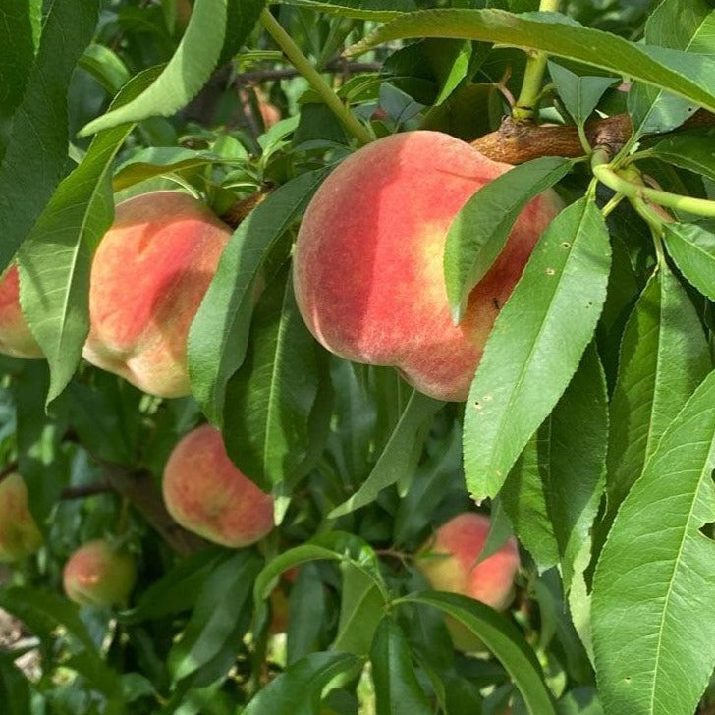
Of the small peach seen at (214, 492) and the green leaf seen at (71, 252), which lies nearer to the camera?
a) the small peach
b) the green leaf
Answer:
b
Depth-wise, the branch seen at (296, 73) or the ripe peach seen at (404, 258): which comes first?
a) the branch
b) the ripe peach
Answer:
b
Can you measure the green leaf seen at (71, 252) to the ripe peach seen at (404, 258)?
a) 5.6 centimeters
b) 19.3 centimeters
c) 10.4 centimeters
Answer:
c
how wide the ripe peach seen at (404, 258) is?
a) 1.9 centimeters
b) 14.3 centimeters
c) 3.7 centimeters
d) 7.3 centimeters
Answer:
d
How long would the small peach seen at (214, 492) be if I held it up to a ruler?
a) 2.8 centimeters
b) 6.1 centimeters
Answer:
b
